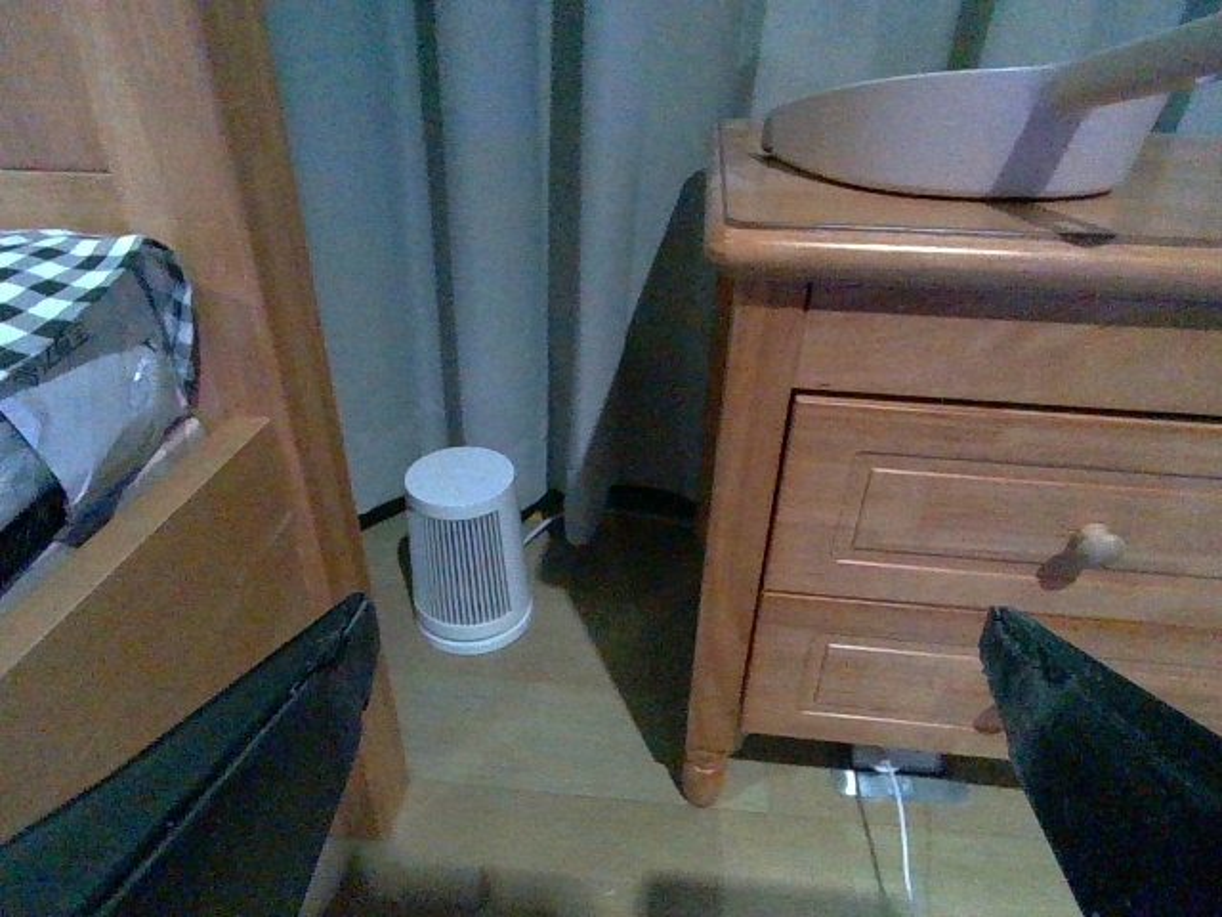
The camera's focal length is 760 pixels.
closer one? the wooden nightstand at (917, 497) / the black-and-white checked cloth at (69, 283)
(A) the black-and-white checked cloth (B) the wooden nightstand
A

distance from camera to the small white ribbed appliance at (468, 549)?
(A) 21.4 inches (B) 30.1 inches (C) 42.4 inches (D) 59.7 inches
B

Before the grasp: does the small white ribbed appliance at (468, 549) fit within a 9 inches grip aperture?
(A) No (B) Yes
B

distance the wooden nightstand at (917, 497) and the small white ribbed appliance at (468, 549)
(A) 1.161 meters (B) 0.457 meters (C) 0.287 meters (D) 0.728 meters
B

